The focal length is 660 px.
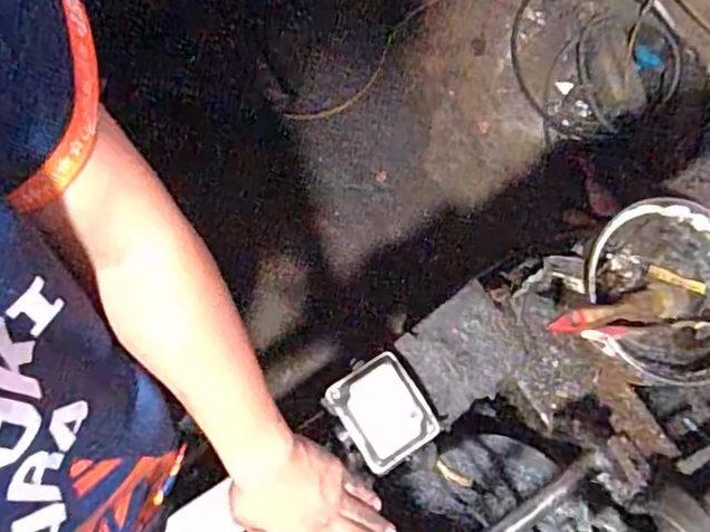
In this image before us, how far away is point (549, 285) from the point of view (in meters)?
0.67

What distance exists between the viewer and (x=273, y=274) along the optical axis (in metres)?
1.41

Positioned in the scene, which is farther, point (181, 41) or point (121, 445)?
point (181, 41)

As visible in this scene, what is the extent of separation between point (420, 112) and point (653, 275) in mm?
929

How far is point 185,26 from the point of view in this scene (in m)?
1.35

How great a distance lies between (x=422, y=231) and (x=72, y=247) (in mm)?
1162

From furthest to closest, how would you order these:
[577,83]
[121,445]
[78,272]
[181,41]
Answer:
[577,83], [181,41], [121,445], [78,272]

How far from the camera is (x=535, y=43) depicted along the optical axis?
1.53m

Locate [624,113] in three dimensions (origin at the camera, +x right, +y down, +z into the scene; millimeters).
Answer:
(598, -338, 1475)

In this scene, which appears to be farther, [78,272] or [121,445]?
[121,445]

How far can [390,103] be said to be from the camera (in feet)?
4.87

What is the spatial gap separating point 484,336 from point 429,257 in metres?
0.79

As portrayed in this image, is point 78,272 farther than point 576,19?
No

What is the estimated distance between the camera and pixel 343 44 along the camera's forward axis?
4.837ft

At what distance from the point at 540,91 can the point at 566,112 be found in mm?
77

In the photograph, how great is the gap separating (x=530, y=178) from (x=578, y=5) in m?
0.43

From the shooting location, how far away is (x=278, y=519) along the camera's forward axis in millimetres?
523

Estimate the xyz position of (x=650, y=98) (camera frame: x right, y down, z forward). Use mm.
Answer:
(654, -370, 1474)

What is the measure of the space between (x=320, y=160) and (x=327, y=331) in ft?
1.23

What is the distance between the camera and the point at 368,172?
146.7 cm

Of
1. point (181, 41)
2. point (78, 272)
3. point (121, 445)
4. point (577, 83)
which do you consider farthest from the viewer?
point (577, 83)

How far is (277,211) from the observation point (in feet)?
4.73

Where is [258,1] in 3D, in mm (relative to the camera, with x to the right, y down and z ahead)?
(-203, -558, 1402)
